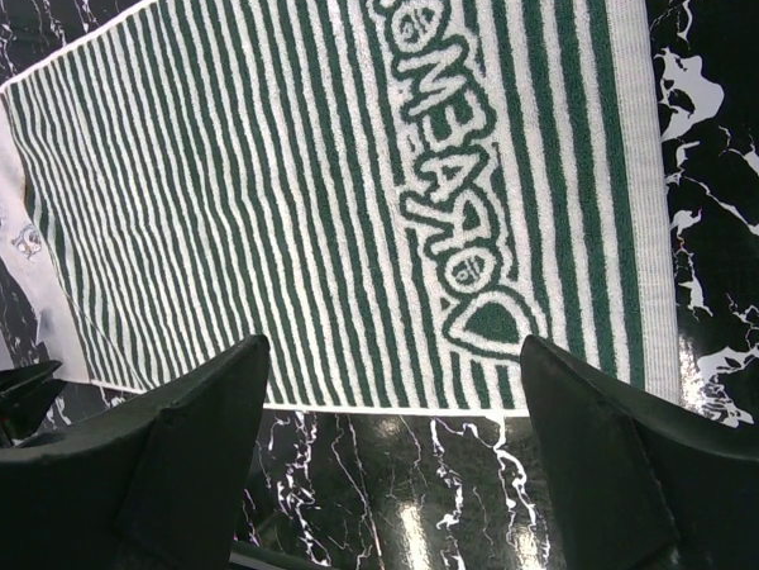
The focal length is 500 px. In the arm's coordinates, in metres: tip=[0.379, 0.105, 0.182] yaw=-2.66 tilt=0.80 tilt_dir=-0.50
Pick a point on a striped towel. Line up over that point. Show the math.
Striped towel: pixel (396, 175)
Going straight down, the gripper lands at: (540, 256)
Gap right in the picture ≈ -0.095 m
Gap up in the picture ≈ 0.046 m
Picture right, in the arm's axes = (cos(yaw), sin(yaw)) = (cos(-2.66), sin(-2.66)) = (-0.886, -0.463)
Picture up, in the arm's axes = (-sin(yaw), cos(yaw)) = (0.463, -0.886)
Move = gap right × picture right + gap up × picture up = -0.095 × (-0.886, -0.463) + 0.046 × (0.463, -0.886) = (0.105, 0.003) m
Target = tip + move = (0.379, 0.105) + (0.105, 0.003) = (0.484, 0.108) m
Length of the move = √(0.105² + 0.003²) = 0.105 m
Lined up before moving (within 0.02 m)? 0.105 ≥ 0.02, so no
